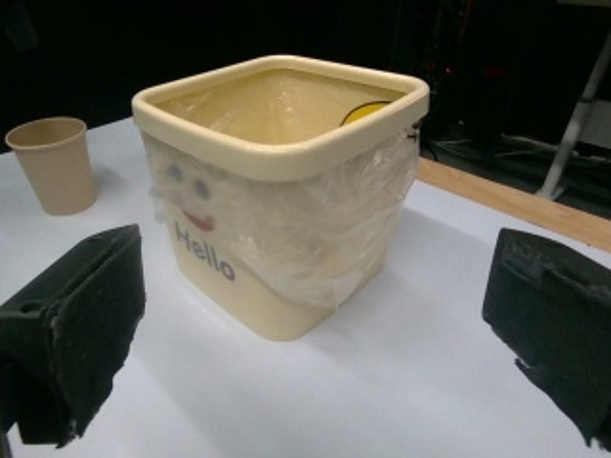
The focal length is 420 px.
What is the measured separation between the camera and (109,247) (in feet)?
0.25

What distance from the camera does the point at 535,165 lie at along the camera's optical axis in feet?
5.57

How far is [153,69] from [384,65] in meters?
0.89

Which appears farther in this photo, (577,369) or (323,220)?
(323,220)

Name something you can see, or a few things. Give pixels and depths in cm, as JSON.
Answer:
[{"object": "cup", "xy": [50, 165], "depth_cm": 37.1}, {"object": "tub", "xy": [279, 191], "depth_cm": 21.2}]

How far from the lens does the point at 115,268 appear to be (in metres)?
0.07

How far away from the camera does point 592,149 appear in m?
1.71

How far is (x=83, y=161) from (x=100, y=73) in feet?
1.34

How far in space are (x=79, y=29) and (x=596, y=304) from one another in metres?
0.81

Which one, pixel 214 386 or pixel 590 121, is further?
pixel 590 121

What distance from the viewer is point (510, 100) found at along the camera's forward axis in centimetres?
158.1

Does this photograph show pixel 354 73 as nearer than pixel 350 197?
No

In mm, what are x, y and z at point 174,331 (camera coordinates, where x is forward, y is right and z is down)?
(295, -95, 74)

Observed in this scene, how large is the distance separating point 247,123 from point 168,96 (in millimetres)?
81

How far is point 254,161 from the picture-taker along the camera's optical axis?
0.664 feet

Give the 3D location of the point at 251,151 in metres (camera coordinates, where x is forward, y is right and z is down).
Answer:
(0.202, -0.027, -0.038)

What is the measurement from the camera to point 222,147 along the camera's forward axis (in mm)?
212

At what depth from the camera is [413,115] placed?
26.7 cm
